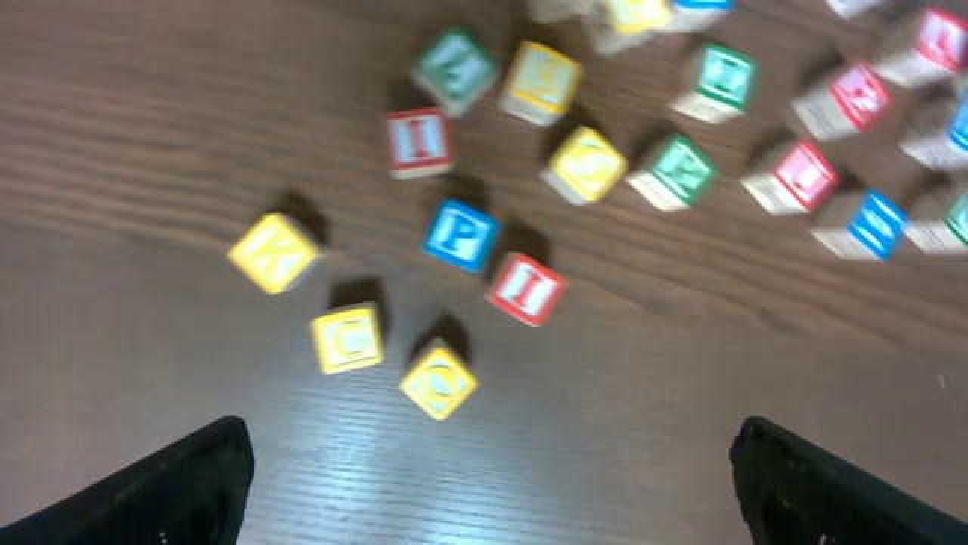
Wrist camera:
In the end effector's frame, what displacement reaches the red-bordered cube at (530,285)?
Right by 2.3 cm; down by 5.0 cm; forward by 16.3 cm.
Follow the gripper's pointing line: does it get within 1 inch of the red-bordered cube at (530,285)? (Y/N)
N.
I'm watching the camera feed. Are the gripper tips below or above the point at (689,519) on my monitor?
Above.
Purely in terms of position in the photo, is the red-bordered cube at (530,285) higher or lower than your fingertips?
Higher.
